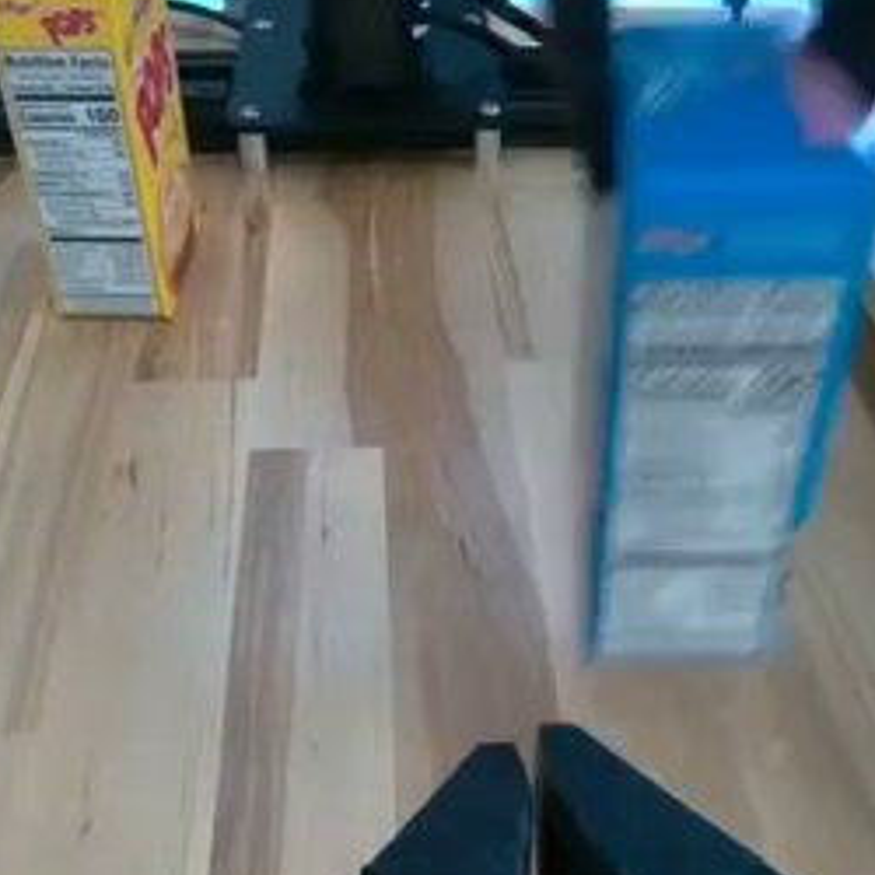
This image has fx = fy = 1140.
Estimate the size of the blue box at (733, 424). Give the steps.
Physical size ≈ 12.7 cm
Opposite edges: (720, 659), (755, 30)
Size in pixels = √((755 − 720)² + (659 − 30)²) = 630 px
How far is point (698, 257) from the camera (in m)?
0.194
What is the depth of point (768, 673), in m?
0.311
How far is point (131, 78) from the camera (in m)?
0.377
